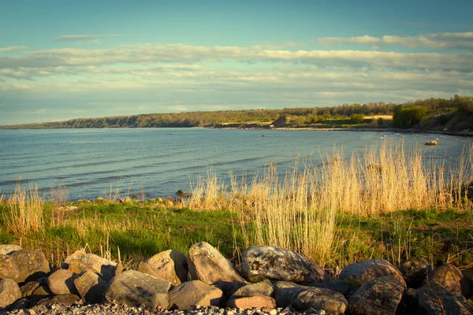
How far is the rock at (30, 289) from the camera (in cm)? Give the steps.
Edge pixels: (21, 295), (40, 283)
Real size ~ 34.6 cm
Apparent size = sqrt((40 - 21)**2 + (295 - 283)**2) = 22 px
Focal length ~ 380 px
Depth = focal length * real size / apparent size = 380 * 34.6 / 22 = 597.6 cm
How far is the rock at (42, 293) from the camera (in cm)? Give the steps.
Edge pixels: (30, 299), (51, 292)
Real size ~ 33.4 cm
Apparent size = sqrt((51 - 30)**2 + (299 - 292)**2) = 22 px
Depth = focal length * real size / apparent size = 380 * 33.4 / 22 = 576.9 cm
